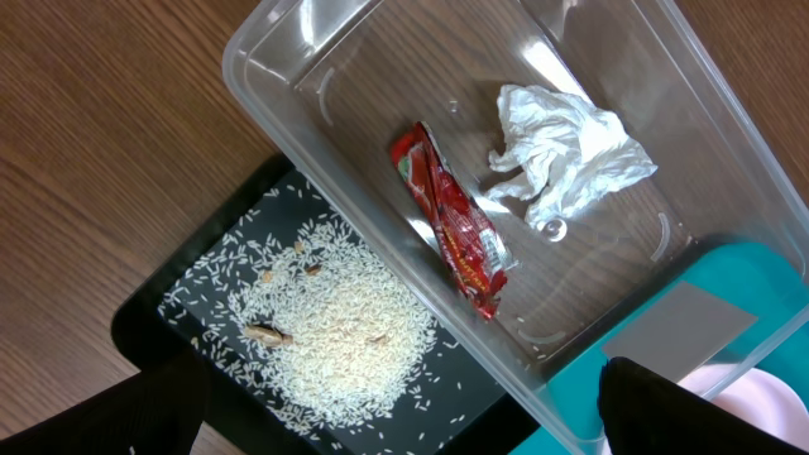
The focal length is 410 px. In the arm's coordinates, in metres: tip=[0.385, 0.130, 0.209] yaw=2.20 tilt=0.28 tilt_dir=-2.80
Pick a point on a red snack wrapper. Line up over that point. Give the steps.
Red snack wrapper: at (475, 254)
Spot straight below the gripper: (386, 251)
Gap right in the picture ≈ 0.063 m
Gap up in the picture ≈ -0.019 m
Picture right, in the arm's axes = (cos(yaw), sin(yaw)) = (cos(2.20), sin(2.20)) = (-0.589, 0.808)
Picture up, in the arm's axes = (-sin(yaw), cos(yaw)) = (-0.808, -0.589)
Move = gap right × picture right + gap up × picture up = 0.063 × (-0.589, 0.808) + (-0.019) × (-0.808, -0.589) = (-0.022, 0.062) m
New position = tip + move = (0.385, 0.130) + (-0.022, 0.062) = (0.363, 0.192) m
Distance to move = √((-0.022)² + 0.062²) = 0.066 m
Lined up before moving (within 0.02 m)? 0.066 ≥ 0.02, so no
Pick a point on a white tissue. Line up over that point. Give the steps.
White tissue: at (574, 151)
Spot straight below the gripper: (386, 251)
Gap right in the picture ≈ 0.113 m
Gap up in the picture ≈ 0.052 m
Picture right, in the arm's axes = (cos(yaw), sin(yaw)) = (cos(2.20), sin(2.20)) = (-0.589, 0.808)
Picture up, in the arm's axes = (-sin(yaw), cos(yaw)) = (-0.808, -0.589)
Move = gap right × picture right + gap up × picture up = 0.113 × (-0.589, 0.808) + 0.052 × (-0.808, -0.589) = (-0.109, 0.061) m
New position = tip + move = (0.385, 0.130) + (-0.109, 0.061) = (0.276, 0.191) m
Distance to move = √((-0.109)² + 0.061²) = 0.125 m
Lined up before moving (within 0.02 m)? 0.125 ≥ 0.02, so no
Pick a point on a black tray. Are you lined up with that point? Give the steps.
Black tray: at (489, 434)
Spot straight below the gripper: (386, 251)
Gap right in the picture ≈ 0.086 m
Gap up in the picture ≈ -0.174 m
Picture right, in the arm's axes = (cos(yaw), sin(yaw)) = (cos(2.20), sin(2.20)) = (-0.589, 0.808)
Picture up, in the arm's axes = (-sin(yaw), cos(yaw)) = (-0.808, -0.589)
Move = gap right × picture right + gap up × picture up = 0.086 × (-0.589, 0.808) + (-0.174) × (-0.808, -0.589) = (0.090, 0.172) m
New position = tip + move = (0.385, 0.130) + (0.090, 0.172) = (0.475, 0.302) m
Distance to move = √(0.090² + 0.172²) = 0.194 m
Lined up (within 0.02 m)? 0.194 ≥ 0.02, so no
